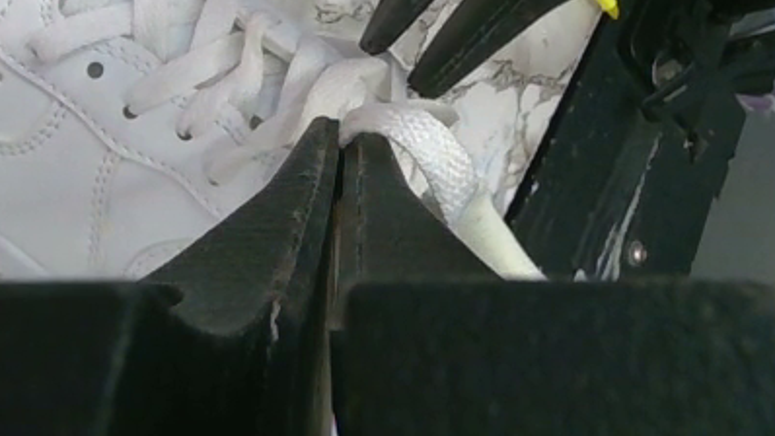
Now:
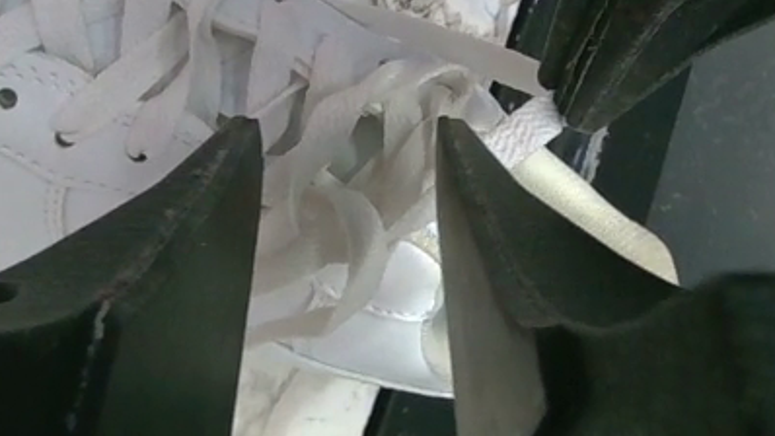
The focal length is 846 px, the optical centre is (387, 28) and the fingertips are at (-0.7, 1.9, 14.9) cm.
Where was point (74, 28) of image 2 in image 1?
[160, 25]
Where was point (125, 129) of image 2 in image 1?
[180, 110]
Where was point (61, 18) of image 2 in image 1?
[152, 15]
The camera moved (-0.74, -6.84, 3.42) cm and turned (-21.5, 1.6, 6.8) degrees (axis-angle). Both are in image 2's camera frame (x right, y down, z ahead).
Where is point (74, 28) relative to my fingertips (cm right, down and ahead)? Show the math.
In image 1: (160, 25)
Lens distortion: small
Corrected for the turn = (160, 25) rotated by (21.5, -1.6, -6.8) degrees = (99, -277)
Parallax in y = -277 - 28 = -305 px
Pixels from centre = -277 - 28 = -305 px
Depth = (focal length * move down - pixels from centre * move ahead) / parallax = (846 * (-6.84) - (-305) * 3.42) / (-305) = (-5786.64 - (-1043.1)) / (-305) = -4743.54 / (-305) = 15.6 cm
Right of the camera = (x - centre x) * depth / focal length = (74 - 387) * 15.6 / 846 = -5.8 cm
Down from the camera = (y - centre y) * depth / focal length = (28 - 28) * 15.6 / 846 = 0.0 cm
From the fingertips = (right, down, depth) - fingertips = (-5.8, 0.0, 15.6) - (-0.7, 1.9, 14.9) = (-5.1, -1.9, 0.7) cm
Is that point where the fingertips would close? no
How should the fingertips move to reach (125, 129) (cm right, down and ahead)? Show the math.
In image 1: (180, 110)
Lens distortion: small
Corrected for the turn = (180, 110) rotated by (21.5, -1.6, -6.8) degrees = (140, -187)
Parallax in y = -187 - 129 = -316 px
Pixels from centre = -187 - 28 = -215 px
Depth = (focal length * move down - pixels from centre * move ahead) / parallax = (846 * (-6.84) - (-215) * 3.42) / (-316) = (-5786.64 - (-735.3)) / (-316) = -5051.34 / (-316) = 16.0 cm
Right of the camera = (x - centre x) * depth / focal length = (125 - 387) * 16.0 / 846 = -5.0 cm
Down from the camera = (y - centre y) * depth / focal length = (129 - 28) * 16.0 / 846 = 1.9 cm
From the fingertips = (right, down, depth) - fingertips = (-5.0, 1.9, 16.0) - (-0.7, 1.9, 14.9) = (-4.3, 0.0, 1.1) cm
Is that point where the fingertips would close? maybe
